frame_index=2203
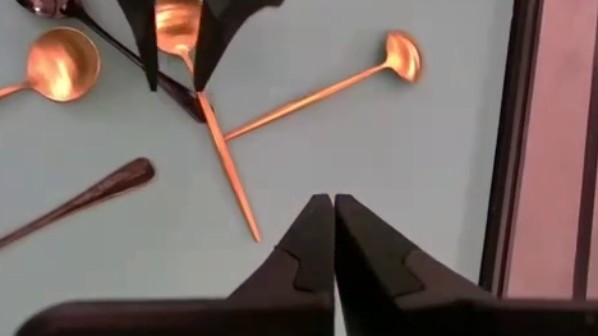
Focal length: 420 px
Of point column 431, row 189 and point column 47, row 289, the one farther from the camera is point column 431, row 189.
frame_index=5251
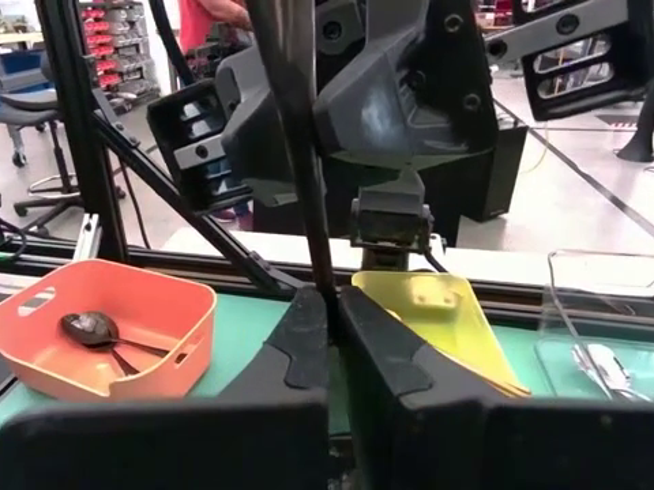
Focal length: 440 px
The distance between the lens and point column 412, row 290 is 51.2 centimetres.
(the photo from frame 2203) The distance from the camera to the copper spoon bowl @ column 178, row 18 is 30.1 centimetres.
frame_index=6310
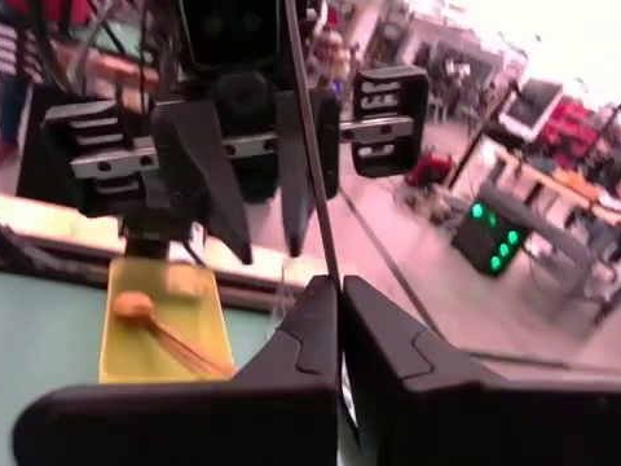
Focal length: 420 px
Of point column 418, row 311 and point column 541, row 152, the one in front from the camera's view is point column 418, row 311.
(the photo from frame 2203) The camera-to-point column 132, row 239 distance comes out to 30.1 centimetres.
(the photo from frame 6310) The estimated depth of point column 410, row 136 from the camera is 22.4 centimetres.
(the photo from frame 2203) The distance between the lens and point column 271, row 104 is 34.0 centimetres.
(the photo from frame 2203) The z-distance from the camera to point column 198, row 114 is 31.7 centimetres.
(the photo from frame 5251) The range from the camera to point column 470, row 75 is 13.6 centimetres.
